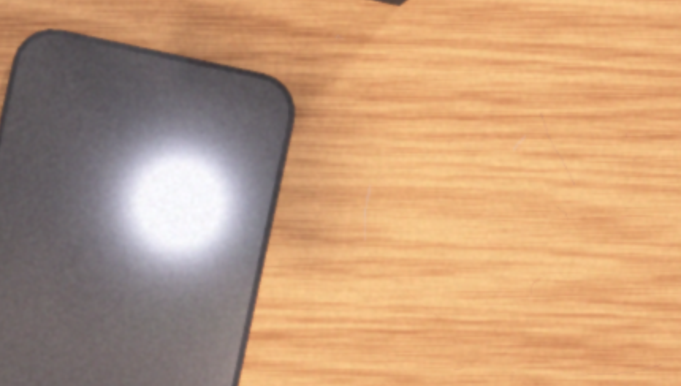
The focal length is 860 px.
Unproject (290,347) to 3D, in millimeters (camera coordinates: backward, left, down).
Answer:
(-231, 14, 41)

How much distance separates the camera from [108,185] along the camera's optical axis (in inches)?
8.41

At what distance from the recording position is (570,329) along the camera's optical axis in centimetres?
24.3

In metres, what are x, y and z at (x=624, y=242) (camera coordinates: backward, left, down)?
(-0.245, -0.076, 0.013)

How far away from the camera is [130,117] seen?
0.703 feet

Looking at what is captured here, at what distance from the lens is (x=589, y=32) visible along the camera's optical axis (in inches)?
9.52

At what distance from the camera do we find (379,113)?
9.18 inches

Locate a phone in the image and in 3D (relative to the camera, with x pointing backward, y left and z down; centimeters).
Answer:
(116, 279), at (-21.5, 5.7, 2.2)

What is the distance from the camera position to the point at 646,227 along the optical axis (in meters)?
0.246

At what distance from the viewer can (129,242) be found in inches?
8.47

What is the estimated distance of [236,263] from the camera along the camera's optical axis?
22.0cm
